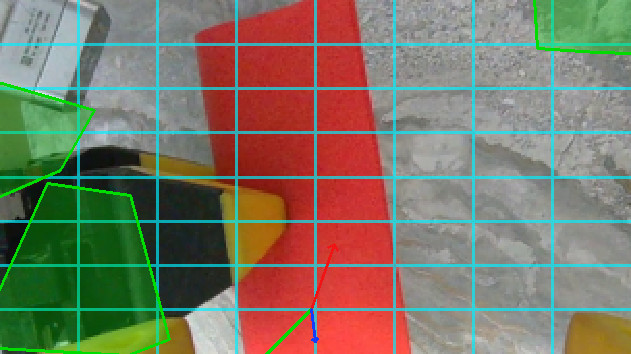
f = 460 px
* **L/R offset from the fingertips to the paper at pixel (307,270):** left 31 millimeters
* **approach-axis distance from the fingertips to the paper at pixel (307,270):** 95 millimeters
